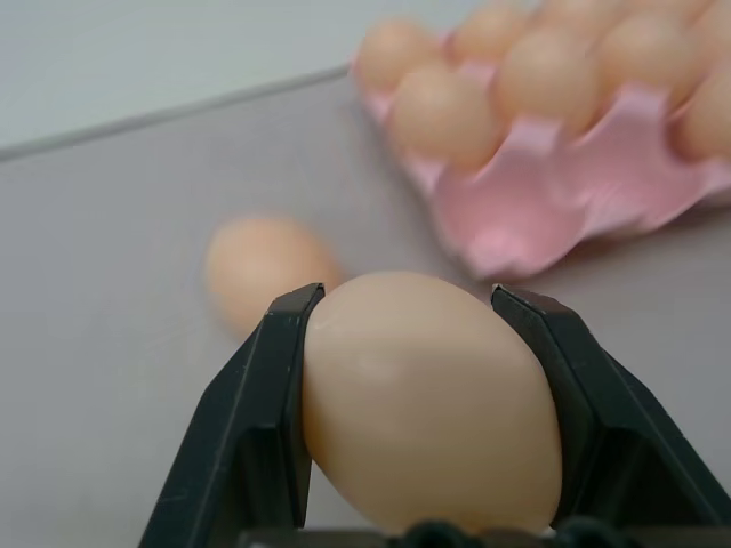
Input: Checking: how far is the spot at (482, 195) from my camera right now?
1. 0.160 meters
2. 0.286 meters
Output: 1. 0.160 meters
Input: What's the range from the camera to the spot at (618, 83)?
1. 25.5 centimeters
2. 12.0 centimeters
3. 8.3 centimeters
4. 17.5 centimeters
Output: 4. 17.5 centimeters
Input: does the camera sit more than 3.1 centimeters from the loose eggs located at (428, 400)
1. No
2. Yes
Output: 2. Yes
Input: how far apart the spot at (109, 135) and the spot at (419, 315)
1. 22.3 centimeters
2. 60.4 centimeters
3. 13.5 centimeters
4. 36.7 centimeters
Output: 1. 22.3 centimeters
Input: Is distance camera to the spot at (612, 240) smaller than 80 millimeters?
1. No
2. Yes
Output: 1. No
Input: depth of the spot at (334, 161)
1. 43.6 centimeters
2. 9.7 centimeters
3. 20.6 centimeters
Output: 3. 20.6 centimeters
